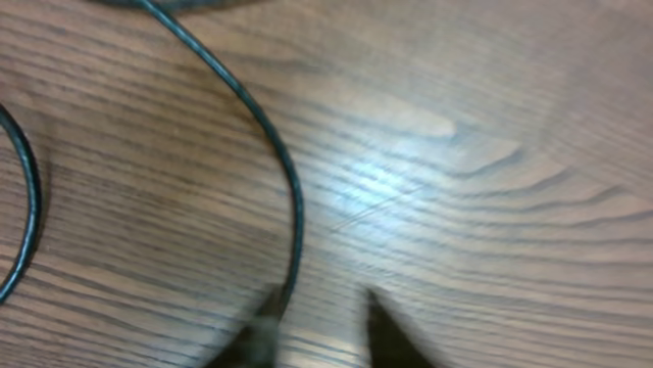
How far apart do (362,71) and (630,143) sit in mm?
155

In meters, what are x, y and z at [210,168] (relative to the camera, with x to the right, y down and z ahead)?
(-0.055, -0.008, 0.155)

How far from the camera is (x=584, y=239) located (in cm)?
18.0

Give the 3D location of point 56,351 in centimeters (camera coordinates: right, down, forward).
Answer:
(-12.5, 7.7, 15.1)

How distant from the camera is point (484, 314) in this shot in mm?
175

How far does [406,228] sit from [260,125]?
0.289ft

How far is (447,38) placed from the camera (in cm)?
16.6

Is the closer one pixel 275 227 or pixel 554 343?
pixel 275 227

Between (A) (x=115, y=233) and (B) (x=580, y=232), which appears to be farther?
(B) (x=580, y=232)

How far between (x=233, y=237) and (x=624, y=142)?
8.49 inches

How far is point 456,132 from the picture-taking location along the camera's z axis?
0.169 metres

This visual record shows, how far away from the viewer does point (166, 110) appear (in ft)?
0.499

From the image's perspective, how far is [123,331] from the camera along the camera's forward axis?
154mm

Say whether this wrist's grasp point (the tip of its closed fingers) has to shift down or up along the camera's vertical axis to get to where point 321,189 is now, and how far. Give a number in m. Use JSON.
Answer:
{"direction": "up", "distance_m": 0.031}

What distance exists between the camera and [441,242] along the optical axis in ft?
0.559

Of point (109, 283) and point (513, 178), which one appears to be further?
point (513, 178)

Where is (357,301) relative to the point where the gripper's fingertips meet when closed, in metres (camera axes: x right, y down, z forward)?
(0.016, 0.025, 0.071)

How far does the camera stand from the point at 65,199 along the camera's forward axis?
149 mm

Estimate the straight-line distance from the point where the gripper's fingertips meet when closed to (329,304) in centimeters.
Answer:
7.4

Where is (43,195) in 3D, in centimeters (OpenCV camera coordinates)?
(-12.8, 0.5, 14.8)

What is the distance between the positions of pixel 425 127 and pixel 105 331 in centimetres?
18.2

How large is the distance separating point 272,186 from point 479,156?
0.349 ft

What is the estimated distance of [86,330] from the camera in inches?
5.99

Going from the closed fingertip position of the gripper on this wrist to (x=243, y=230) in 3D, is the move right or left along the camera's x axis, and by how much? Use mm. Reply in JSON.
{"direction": "left", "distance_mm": 39}

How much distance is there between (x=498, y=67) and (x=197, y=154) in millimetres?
157
